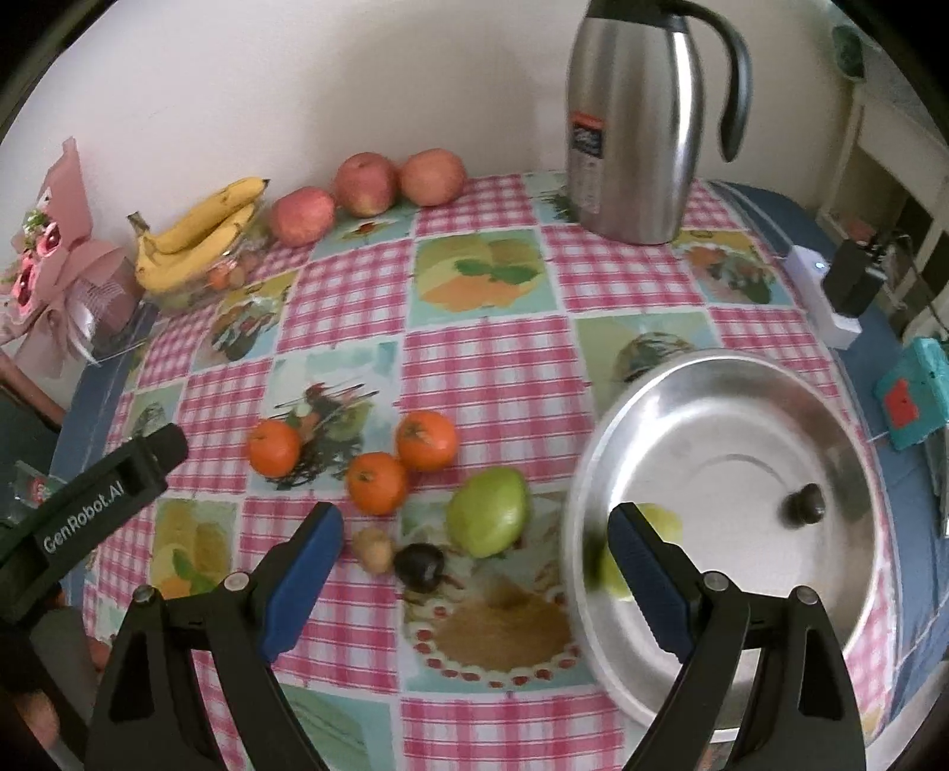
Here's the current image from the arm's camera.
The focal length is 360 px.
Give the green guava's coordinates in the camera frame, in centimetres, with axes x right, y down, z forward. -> [0.7, 5.0, 17.0]
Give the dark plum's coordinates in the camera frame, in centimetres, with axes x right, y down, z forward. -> [-2.7, 8.1, 17.4]
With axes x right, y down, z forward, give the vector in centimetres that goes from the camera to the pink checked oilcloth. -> [1.4, -2.7, 24.7]
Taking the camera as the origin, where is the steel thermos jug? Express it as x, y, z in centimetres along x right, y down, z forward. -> [12.5, -22.1, 20.0]
